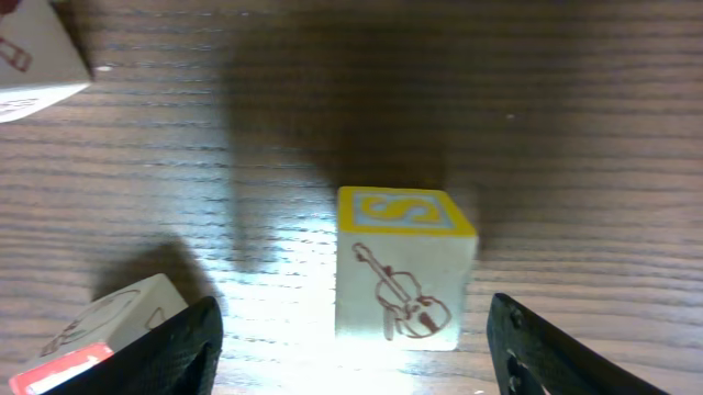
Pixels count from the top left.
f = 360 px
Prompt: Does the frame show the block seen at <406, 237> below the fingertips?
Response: no

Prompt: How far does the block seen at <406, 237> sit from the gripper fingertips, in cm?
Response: approximately 3.6cm

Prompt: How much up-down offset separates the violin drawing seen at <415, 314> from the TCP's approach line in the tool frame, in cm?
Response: up: 1.4cm

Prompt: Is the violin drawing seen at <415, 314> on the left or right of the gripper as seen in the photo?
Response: right

